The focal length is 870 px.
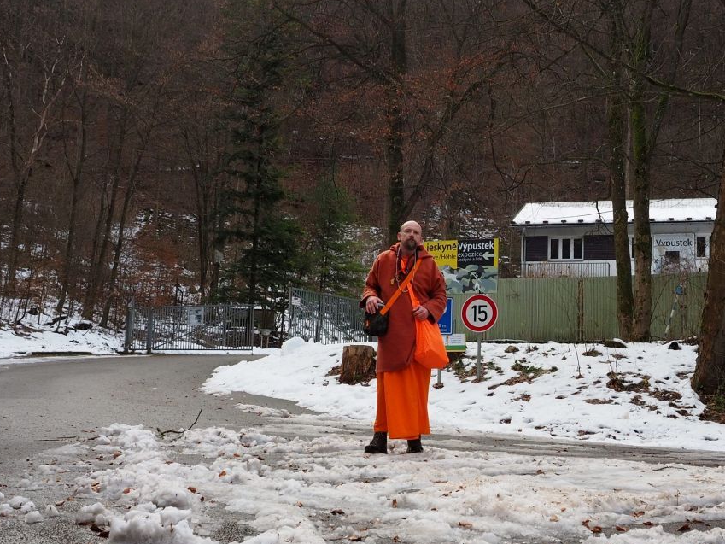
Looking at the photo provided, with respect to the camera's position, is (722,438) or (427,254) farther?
(722,438)

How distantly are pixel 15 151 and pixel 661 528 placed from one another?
1536 inches

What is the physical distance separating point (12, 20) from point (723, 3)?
3607 cm

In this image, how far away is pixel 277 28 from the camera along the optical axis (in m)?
21.9

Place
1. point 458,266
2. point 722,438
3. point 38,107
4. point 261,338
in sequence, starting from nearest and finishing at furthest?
point 722,438
point 458,266
point 261,338
point 38,107

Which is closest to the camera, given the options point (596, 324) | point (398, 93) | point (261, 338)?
point (398, 93)

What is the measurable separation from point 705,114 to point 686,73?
479 centimetres

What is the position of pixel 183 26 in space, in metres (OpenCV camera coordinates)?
(-7.64, -10.56, 39.45)

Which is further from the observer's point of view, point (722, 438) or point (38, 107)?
point (38, 107)

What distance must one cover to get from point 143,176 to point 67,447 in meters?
47.4

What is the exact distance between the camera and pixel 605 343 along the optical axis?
48.3 ft

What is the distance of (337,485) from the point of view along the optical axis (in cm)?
569

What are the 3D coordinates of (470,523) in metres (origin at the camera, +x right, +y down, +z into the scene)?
(0.57, 1.32, 4.46)

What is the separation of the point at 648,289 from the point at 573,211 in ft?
76.3

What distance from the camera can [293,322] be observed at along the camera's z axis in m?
30.4

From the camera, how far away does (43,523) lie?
14.4ft

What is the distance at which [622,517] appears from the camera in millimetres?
4606

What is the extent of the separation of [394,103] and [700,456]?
1433 centimetres

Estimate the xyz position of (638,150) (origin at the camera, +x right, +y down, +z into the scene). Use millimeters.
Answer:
(5783, -2553, 17816)

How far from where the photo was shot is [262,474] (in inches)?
239

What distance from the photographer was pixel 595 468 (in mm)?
6796

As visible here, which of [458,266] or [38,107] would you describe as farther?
[38,107]

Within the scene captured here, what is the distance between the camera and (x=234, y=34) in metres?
29.9
